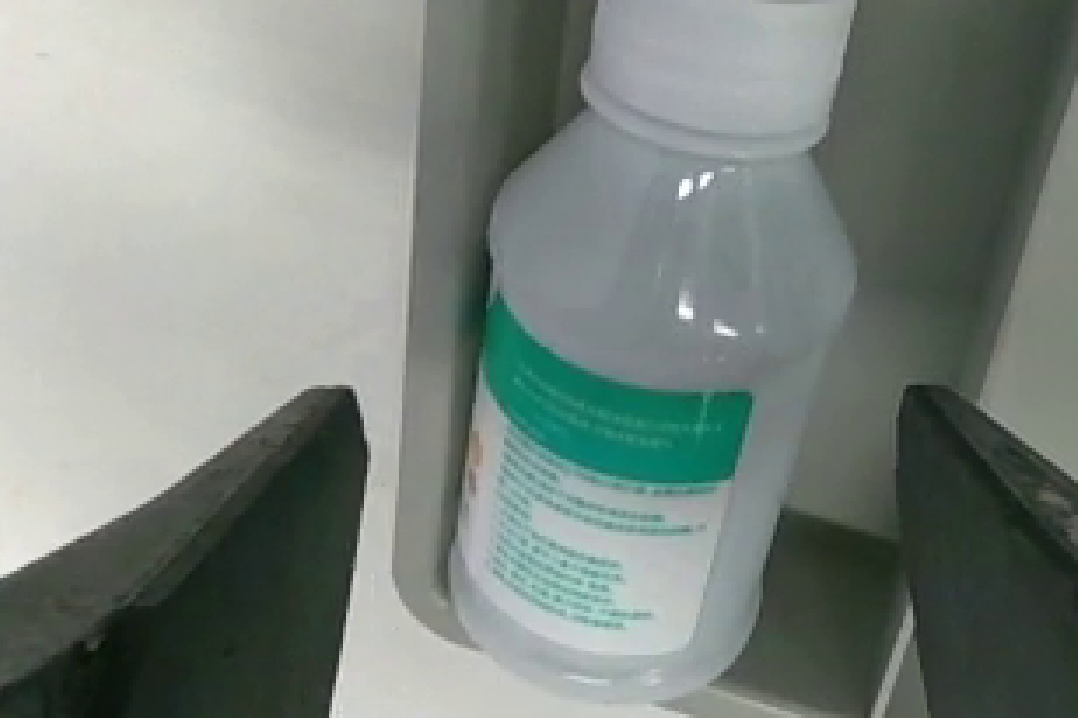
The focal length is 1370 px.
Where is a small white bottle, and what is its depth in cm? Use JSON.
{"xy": [673, 267], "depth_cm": 15.3}
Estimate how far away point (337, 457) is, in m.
0.134
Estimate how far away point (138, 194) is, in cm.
22.2
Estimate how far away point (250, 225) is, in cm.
21.9
